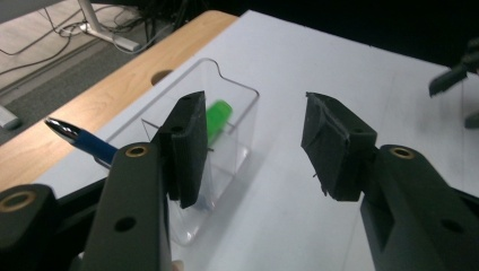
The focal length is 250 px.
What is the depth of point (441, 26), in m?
0.727
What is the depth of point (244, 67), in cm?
38.7
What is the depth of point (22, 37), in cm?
156.4
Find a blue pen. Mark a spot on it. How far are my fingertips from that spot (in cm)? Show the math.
Where the fingertips would meet: at (250, 124), depth ≈ 10.8 cm
Blue pen: at (80, 139), depth ≈ 13.7 cm
Forward = object depth - fingertip depth = 13.7 - 10.8 = 2.9 cm
Right of the fingertips ≈ -9.4 cm
Down from the fingertips ≈ 0.7 cm
Straight-line distance = √(forward² + right² + down²) = √(2.9² + (-9.4)² + 0.7²) = 9.9 cm
